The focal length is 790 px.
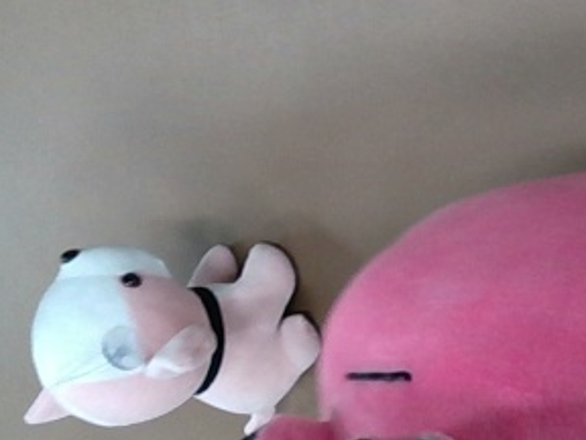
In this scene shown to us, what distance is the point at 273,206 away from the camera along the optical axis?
571 millimetres

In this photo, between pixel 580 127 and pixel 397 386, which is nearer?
pixel 397 386

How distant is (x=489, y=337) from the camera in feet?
0.701

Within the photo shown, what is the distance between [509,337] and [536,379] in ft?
0.056

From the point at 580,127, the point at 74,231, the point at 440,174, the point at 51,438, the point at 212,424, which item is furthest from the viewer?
the point at 51,438

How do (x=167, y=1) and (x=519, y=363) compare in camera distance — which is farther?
(x=167, y=1)

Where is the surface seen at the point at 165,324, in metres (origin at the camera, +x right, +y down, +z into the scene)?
(-0.074, 0.063, 0.485)

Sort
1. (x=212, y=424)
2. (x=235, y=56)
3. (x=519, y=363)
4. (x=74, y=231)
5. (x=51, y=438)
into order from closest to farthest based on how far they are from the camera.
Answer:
(x=519, y=363)
(x=235, y=56)
(x=212, y=424)
(x=74, y=231)
(x=51, y=438)

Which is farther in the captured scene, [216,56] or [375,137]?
[216,56]

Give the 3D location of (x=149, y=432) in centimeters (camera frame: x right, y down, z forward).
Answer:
(-13.5, 20.4, 76.8)

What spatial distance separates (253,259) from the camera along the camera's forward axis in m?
0.566

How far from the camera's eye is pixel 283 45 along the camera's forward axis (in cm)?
52.3

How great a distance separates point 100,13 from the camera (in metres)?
0.632

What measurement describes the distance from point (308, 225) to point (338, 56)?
0.396 feet

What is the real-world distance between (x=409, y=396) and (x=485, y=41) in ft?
0.909

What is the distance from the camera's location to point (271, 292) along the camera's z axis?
0.554 metres

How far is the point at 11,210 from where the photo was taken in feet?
2.641

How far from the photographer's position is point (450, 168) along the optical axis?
0.465m

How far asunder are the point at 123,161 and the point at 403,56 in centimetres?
28.8

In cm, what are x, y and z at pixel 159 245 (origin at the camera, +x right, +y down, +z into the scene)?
(-10.6, 2.2, 67.0)

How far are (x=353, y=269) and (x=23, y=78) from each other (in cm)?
36.0

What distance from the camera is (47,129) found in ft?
2.369

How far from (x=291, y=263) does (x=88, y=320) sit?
0.153 metres
